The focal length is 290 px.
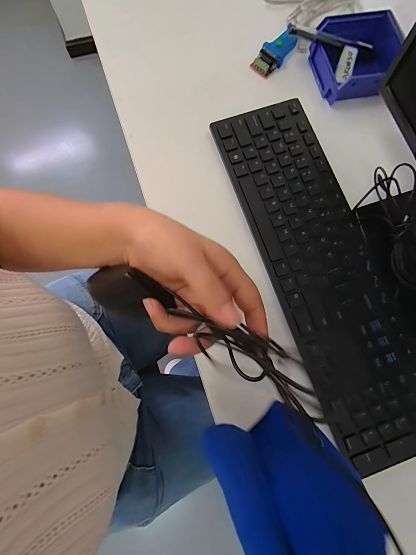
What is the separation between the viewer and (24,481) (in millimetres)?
186

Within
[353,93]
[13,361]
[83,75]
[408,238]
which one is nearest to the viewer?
[13,361]

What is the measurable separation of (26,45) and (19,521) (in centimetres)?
164.4

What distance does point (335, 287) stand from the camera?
1.082ft

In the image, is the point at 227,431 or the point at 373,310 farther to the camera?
the point at 373,310

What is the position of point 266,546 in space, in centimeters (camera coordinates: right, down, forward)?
(3.5, 16.1, 17.8)

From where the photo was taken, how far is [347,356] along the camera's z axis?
12.51 inches

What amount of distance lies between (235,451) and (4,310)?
0.21m

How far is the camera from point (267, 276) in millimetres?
334

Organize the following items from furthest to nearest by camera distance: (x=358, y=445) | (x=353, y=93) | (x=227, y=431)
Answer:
(x=353, y=93) > (x=358, y=445) > (x=227, y=431)

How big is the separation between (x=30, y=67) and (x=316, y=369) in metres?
1.70

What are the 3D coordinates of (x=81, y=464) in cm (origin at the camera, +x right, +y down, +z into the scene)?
(-9.5, 14.1, 22.3)

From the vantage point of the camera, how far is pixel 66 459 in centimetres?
21.5

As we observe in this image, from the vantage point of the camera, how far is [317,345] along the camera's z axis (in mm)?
319

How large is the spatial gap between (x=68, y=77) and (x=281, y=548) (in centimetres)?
173.8

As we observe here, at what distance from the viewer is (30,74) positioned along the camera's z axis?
4.301 feet

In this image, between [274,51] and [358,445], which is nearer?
[358,445]

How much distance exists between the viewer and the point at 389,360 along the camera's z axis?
317 mm

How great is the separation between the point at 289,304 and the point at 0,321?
272 mm

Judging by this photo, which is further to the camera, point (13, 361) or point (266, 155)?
point (266, 155)

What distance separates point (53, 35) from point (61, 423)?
1538mm

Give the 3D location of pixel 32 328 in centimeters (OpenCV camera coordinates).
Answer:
(-14.2, 4.1, 23.5)

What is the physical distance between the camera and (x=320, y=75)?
394mm
